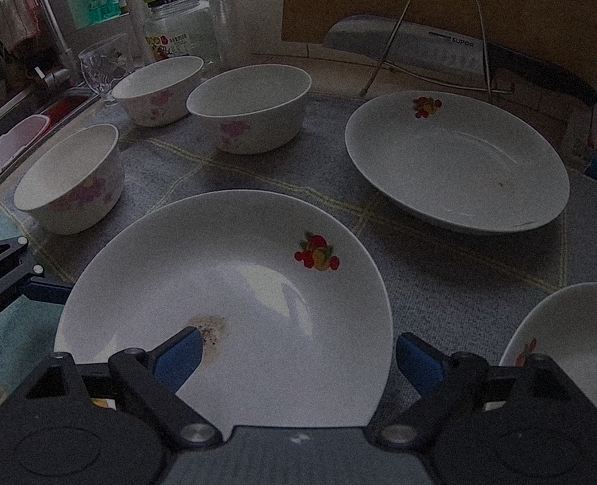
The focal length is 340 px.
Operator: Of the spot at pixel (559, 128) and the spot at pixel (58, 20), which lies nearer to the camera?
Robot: Of the spot at pixel (559, 128) and the spot at pixel (58, 20), the lower depth value goes to the spot at pixel (559, 128).
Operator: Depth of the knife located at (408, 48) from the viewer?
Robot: From where the picture was taken, the knife located at (408, 48) is about 0.299 meters away.
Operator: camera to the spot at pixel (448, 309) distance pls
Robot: In this image, the depth of the spot at pixel (448, 309) is roughly 0.182 meters.
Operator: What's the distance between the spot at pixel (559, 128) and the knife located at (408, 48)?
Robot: The 3D distance between the spot at pixel (559, 128) and the knife located at (408, 48) comes to 0.211 meters.
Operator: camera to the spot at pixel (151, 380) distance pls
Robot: The distance from the camera to the spot at pixel (151, 380) is 0.075 meters.
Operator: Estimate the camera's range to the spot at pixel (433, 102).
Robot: Looking through the camera, the spot at pixel (433, 102) is about 0.289 meters away.
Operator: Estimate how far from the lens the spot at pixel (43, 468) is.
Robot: The estimated depth of the spot at pixel (43, 468) from the camera is 0.032 meters.
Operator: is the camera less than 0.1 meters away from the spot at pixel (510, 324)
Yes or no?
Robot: No
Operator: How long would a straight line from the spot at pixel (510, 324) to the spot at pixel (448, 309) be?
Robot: As the crow flies, the spot at pixel (510, 324) to the spot at pixel (448, 309) is 0.041 meters.
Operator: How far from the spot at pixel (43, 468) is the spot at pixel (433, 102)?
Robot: The actual distance between the spot at pixel (433, 102) and the spot at pixel (43, 468) is close to 0.350 meters.
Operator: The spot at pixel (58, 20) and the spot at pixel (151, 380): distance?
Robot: The straight-line distance between the spot at pixel (58, 20) and the spot at pixel (151, 380) is 1.034 meters.
